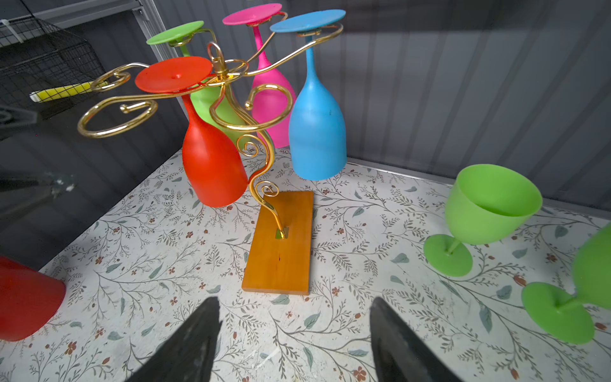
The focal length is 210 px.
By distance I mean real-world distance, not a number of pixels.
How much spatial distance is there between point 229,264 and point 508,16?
1.941 ft

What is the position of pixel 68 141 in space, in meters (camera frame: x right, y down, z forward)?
(-0.562, -0.106, 0.528)

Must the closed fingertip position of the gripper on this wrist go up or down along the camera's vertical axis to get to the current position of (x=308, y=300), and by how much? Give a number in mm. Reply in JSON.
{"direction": "down", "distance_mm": 133}

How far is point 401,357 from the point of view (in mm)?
67

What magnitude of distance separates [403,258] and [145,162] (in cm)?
78.3

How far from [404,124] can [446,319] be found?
13.80 inches

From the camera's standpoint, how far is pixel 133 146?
66.1cm

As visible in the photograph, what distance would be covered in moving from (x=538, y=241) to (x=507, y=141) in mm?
174

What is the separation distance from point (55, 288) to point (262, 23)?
2.017 ft

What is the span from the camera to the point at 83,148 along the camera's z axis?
1.829 ft

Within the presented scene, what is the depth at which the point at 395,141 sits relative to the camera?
509 mm

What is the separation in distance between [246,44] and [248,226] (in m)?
0.41

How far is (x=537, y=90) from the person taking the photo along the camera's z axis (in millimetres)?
341

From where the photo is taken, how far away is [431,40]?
0.36m

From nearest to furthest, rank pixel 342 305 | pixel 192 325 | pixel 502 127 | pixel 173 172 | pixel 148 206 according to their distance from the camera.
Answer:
1. pixel 192 325
2. pixel 342 305
3. pixel 502 127
4. pixel 148 206
5. pixel 173 172

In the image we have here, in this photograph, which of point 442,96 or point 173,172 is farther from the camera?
point 173,172

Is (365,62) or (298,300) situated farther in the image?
(365,62)

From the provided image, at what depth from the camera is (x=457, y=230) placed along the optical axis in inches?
11.73

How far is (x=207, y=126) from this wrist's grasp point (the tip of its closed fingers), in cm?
23.8

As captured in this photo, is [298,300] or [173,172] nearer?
[298,300]

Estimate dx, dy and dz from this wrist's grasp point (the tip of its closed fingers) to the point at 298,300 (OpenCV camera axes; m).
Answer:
(0.004, 0.133, 0.278)

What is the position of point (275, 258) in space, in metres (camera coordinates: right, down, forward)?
(-0.040, 0.126, 0.407)

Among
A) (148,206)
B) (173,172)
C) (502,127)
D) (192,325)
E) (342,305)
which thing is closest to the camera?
(192,325)

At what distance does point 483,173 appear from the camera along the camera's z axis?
0.30 m

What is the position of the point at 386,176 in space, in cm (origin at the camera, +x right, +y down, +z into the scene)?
(22.4, -2.5, 52.7)

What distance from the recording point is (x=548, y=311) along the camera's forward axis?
31.1cm

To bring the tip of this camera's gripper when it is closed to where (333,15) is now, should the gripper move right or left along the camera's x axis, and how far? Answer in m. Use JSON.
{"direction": "right", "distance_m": 0.036}
